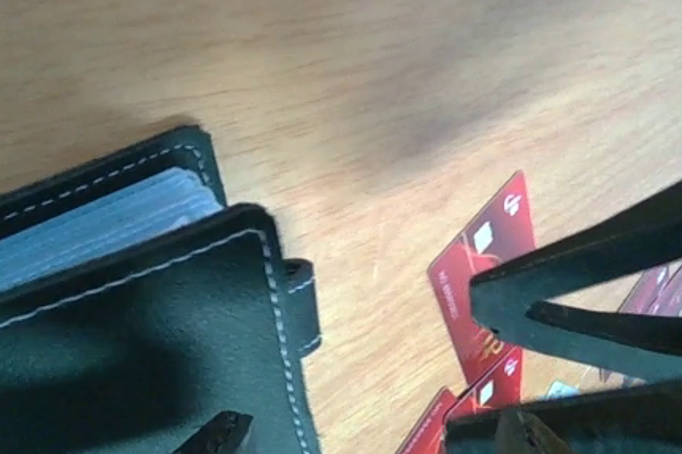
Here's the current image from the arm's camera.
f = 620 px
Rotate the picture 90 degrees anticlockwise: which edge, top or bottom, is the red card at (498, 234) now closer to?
top

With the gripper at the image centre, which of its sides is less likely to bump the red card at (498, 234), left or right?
left

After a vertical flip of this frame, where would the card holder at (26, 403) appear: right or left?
left

